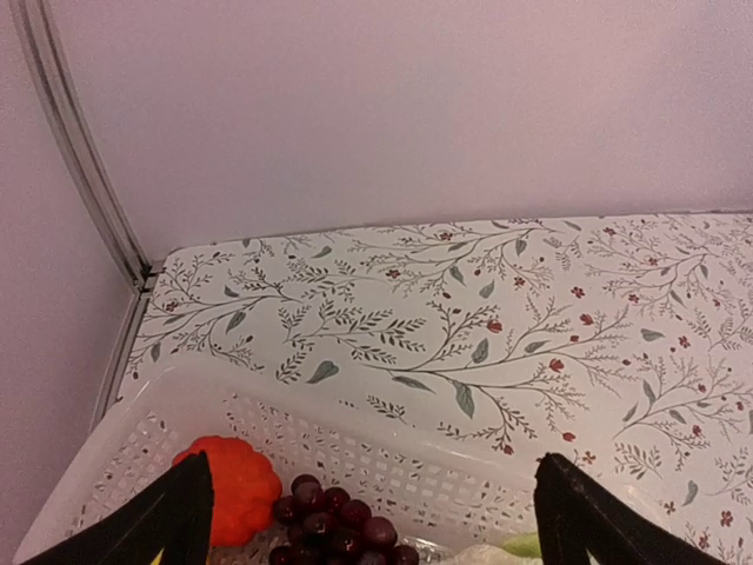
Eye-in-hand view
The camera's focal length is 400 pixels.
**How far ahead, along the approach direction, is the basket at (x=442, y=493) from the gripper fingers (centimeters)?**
7.6cm.

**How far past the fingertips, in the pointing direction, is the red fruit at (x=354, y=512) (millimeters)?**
76mm.

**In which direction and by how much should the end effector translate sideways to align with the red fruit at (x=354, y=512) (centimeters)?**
1.2cm to the left.

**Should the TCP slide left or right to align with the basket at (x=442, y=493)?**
Right.

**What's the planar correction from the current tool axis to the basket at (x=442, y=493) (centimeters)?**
4.1cm to the right and 12.2cm down.

